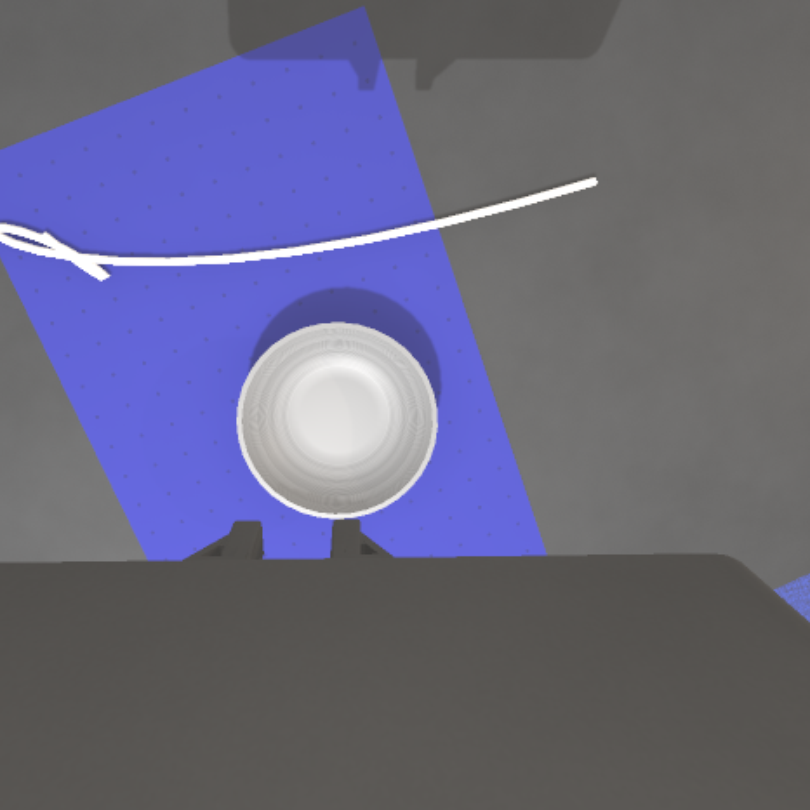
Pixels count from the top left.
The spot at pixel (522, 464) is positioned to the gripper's right.
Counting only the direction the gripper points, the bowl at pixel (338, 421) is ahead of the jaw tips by 19 cm.
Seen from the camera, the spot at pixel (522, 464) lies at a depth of 35 cm.
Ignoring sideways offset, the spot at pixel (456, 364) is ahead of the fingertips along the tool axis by 20 cm.
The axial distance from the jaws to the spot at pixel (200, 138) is 22 cm.
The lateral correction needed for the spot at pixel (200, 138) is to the left.
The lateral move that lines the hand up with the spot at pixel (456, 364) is 8 cm right.
